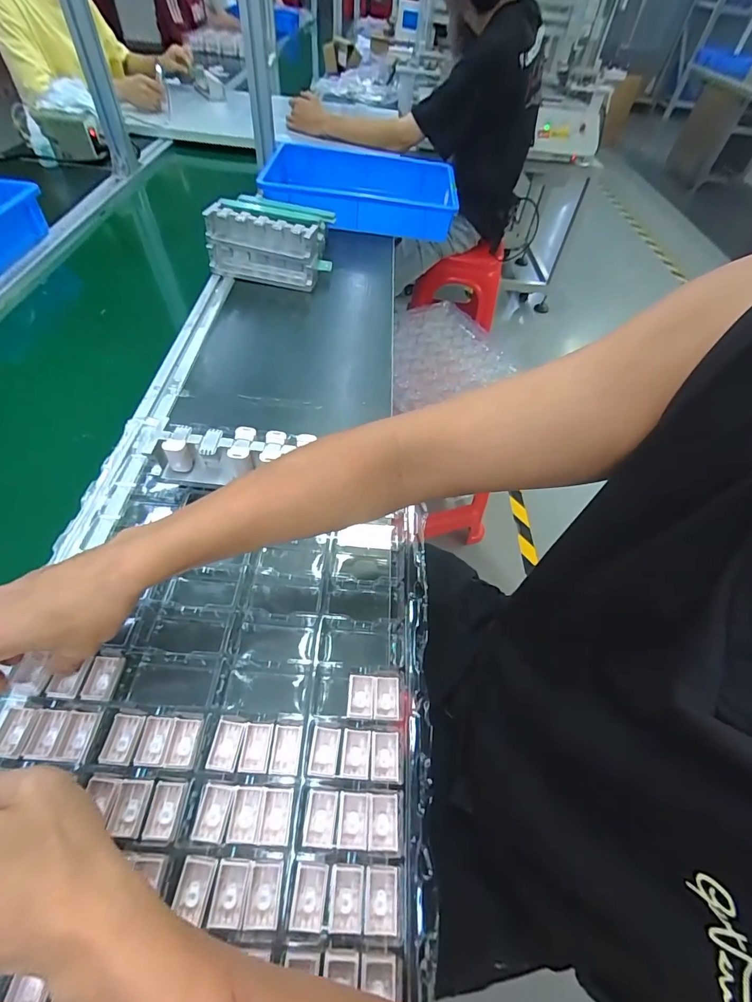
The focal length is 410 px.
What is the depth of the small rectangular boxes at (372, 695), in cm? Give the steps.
Edge pixels: (347, 698), (400, 698)
True span ~ 4.6 cm
Apparent span = 400 - 347 = 53 px
Distance = focal length * true span / apparent span = 410 * 4.6 / 53 = 35.6 cm
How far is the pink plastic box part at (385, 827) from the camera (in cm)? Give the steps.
Edge pixels: (384, 793), (383, 853)
True span ~ 4.4 cm
Apparent span = sqrt((384 - 383)**2 + (853 - 793)**2) = 60 px
Distance = focal length * true span / apparent span = 410 * 4.4 / 60 = 30.1 cm
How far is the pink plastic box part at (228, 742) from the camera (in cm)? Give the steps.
Edge pixels: (233, 720), (218, 771)
True span ~ 4.2 cm
Apparent span = sqrt((233 - 218)**2 + (771 - 720)**2) = 53 px
Distance = focal length * true span / apparent span = 410 * 4.2 / 53 = 32.5 cm
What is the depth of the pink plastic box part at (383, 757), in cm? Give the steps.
Edge pixels: (386, 732), (384, 783)
True span ~ 4.1 cm
Apparent span = sqrt((386 - 384)**2 + (783 - 732)**2) = 51 px
Distance = focal length * true span / apparent span = 410 * 4.1 / 51 = 33.0 cm
